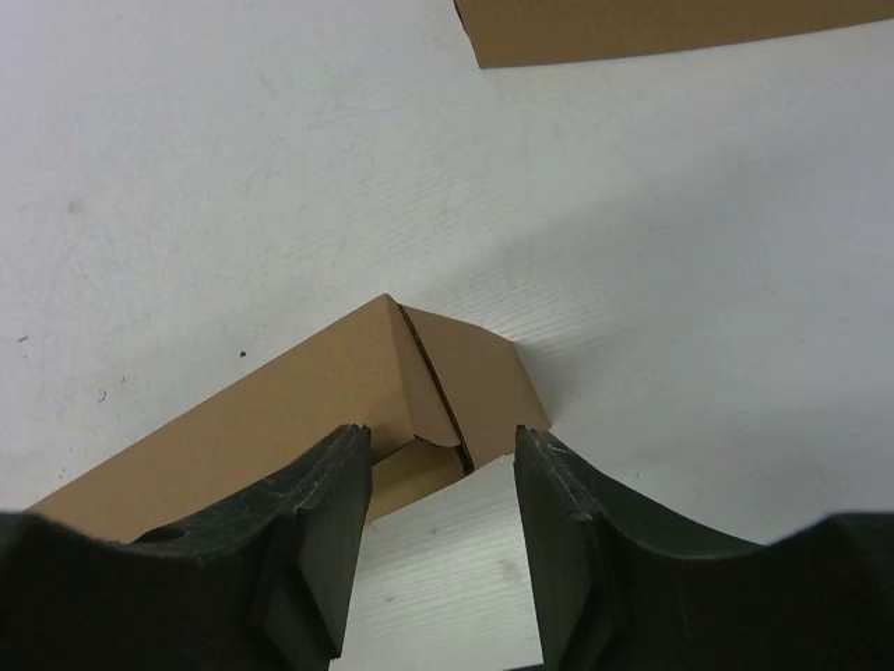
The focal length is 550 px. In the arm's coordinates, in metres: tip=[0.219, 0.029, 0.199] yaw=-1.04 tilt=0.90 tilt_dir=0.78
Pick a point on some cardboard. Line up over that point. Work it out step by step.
Cardboard: at (442, 390)
Spot straight below the gripper: (537, 362)
Offset right in the picture ≈ -0.007 m
Offset up in the picture ≈ 0.000 m
Picture right, in the arm's axes = (cos(yaw), sin(yaw)) = (cos(-1.04), sin(-1.04)) = (0.506, -0.862)
Picture up, in the arm's axes = (-sin(yaw), cos(yaw)) = (0.862, 0.506)
Move = offset right * picture right + offset up * picture up = -0.007 * (0.506, -0.862) + 0.000 * (0.862, 0.506) = (-0.004, 0.006) m
Target = tip + move = (0.219, 0.029) + (-0.004, 0.006) = (0.215, 0.035) m
Distance to move = sqrt((-0.004)^2 + 0.006^2) = 0.007 m
Already lined up (within 0.02 m)? 0.007 < 0.02, so yes
